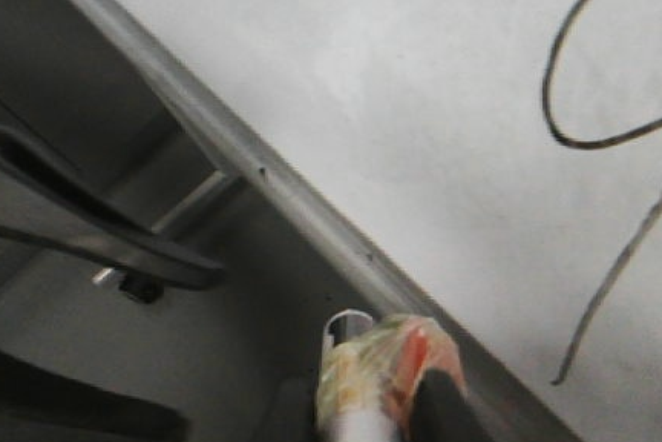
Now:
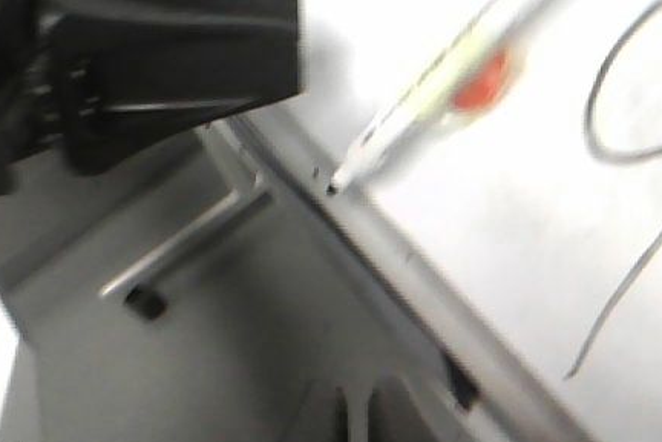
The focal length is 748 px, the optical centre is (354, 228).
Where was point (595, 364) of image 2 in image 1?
[583, 371]
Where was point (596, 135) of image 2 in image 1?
[556, 121]
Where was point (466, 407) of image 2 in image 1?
hidden
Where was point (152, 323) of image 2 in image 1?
[150, 305]
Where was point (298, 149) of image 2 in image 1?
[241, 152]
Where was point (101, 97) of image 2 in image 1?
moved
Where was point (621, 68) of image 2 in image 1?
[577, 44]
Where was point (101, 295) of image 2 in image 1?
[97, 281]
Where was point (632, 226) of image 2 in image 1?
[607, 221]
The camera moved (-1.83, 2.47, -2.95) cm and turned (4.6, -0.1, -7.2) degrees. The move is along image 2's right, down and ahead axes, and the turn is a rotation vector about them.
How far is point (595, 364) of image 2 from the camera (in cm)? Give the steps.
Same point in image 1: (583, 371)
Lens distortion: small
Without the rotation = (583, 371) rotated by (-4.6, 0.1, 7.2) degrees = (565, 463)
Disparity in y = 463 − 364 = 99 px
Pixels from centre = 463 − 228 = 235 px
Depth = (focal length × move down − pixels from centre × move ahead) ÷ disparity = (748 × 2.47 − 235 × (-2.95)) ÷ 99 = (1847.56 − (-693.25)) ÷ 99 = 2540.81 ÷ 99 = 25.7 cm
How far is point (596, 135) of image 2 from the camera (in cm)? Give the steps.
Same point in image 1: (556, 121)
Lens distortion: small
Without the rotation = (556, 121) rotated by (-4.6, 0.1, 7.2) degrees = (564, 208)
Disparity in y = 208 − 135 = 73 px
Pixels from centre = 208 − 228 = -20 px
Depth = (focal length × move down − pixels from centre × move ahead) ÷ disparity = (748 × 2.47 − (-20) × (-2.95)) ÷ 73 = (1847.56 − 59) ÷ 73 = 1788.56 ÷ 73 = 24.5 cm
